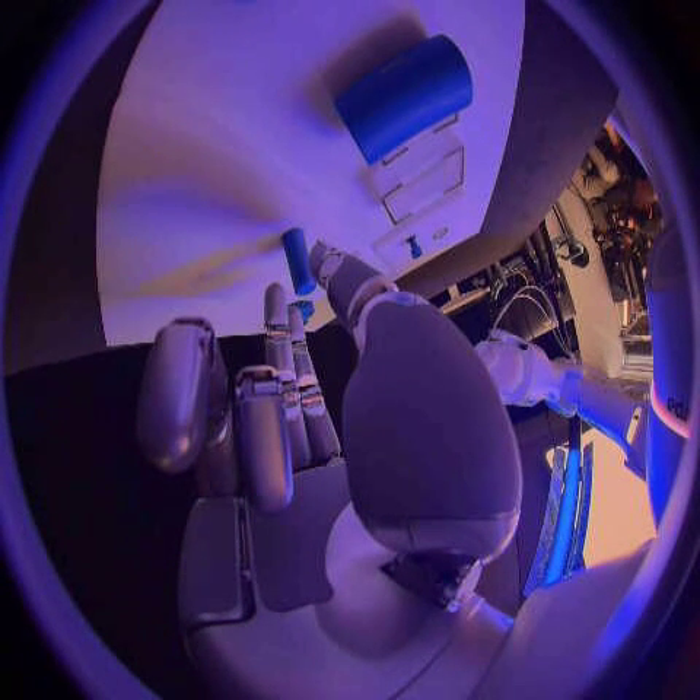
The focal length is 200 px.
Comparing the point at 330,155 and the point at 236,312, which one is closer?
the point at 330,155

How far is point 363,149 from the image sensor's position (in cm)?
6.9

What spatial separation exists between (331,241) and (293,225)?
4.7 centimetres

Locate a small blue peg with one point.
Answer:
(298, 261)

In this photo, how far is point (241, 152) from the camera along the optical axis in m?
0.071

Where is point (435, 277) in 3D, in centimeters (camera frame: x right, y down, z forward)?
(22.7, -14.4, 44.8)

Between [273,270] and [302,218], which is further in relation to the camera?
[273,270]

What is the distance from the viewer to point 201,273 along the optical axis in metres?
0.129

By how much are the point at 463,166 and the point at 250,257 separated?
0.579 ft

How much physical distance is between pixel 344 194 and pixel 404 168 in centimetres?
4.6

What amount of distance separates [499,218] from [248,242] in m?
0.376

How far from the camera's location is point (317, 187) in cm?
11.3

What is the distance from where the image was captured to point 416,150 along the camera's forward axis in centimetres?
9.3

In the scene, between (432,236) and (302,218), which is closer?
(302,218)

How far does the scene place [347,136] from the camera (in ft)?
0.281

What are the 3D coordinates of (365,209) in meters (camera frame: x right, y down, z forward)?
(0.018, -0.095, 0.150)

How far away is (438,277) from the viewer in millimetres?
460

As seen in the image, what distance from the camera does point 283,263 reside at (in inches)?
6.82
